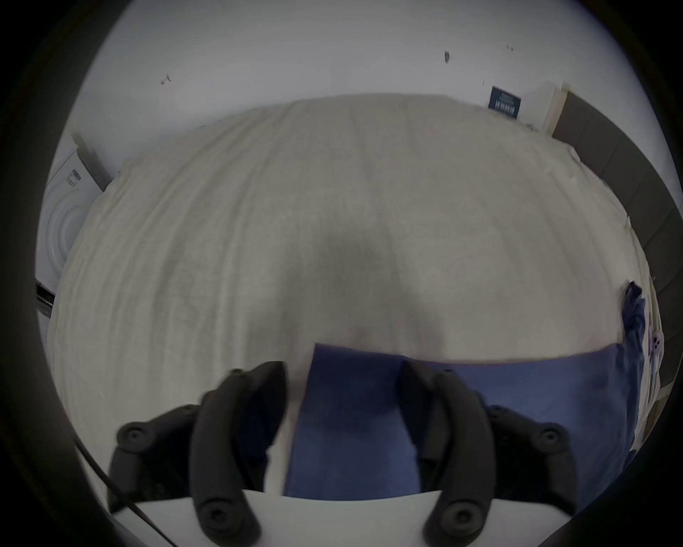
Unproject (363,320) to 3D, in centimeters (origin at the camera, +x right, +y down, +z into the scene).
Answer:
(1.4, 3.0, 12.7)

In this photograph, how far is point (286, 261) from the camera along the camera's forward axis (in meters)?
0.149

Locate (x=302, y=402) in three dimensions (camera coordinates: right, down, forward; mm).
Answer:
(-25, 81, 109)

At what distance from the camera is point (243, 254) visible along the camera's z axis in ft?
0.510

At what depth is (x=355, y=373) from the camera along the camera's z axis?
0.118 meters

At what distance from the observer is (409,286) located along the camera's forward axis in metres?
0.136

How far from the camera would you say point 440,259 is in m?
0.146

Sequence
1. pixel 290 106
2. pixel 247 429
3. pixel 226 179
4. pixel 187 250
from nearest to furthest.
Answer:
pixel 247 429 → pixel 187 250 → pixel 226 179 → pixel 290 106

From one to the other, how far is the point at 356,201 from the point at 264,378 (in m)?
0.160

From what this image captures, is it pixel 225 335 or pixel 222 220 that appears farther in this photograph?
pixel 222 220

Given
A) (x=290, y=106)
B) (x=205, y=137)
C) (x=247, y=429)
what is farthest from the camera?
(x=290, y=106)

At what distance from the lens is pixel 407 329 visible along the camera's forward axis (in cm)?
12.2

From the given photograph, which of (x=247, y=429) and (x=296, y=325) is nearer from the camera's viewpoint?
(x=247, y=429)

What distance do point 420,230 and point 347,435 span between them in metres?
0.162

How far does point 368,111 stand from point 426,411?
0.468m

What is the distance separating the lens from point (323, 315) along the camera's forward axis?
12.9cm

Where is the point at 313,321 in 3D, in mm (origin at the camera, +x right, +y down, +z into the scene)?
(-18, 30, 127)

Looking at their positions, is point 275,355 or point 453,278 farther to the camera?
point 453,278

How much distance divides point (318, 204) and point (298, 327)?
0.112 m

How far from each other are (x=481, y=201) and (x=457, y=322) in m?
0.147

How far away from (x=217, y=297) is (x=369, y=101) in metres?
0.540

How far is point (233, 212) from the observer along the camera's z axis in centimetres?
18.2

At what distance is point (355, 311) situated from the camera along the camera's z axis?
130 mm
